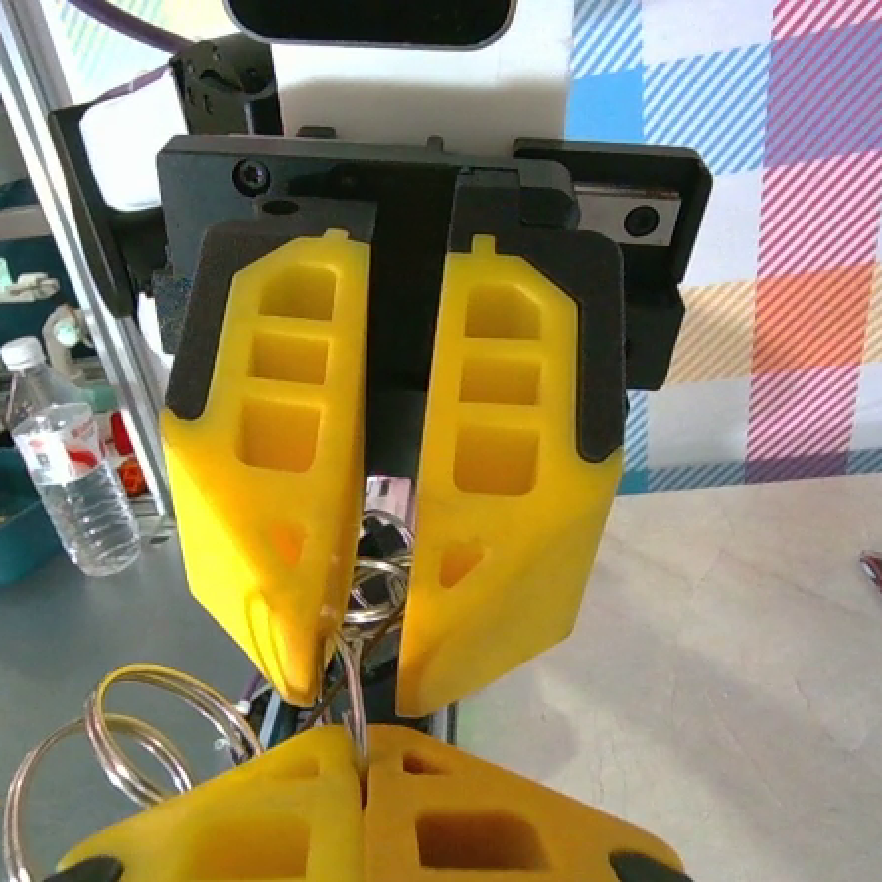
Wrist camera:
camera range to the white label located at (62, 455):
67 cm
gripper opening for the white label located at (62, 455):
6 cm
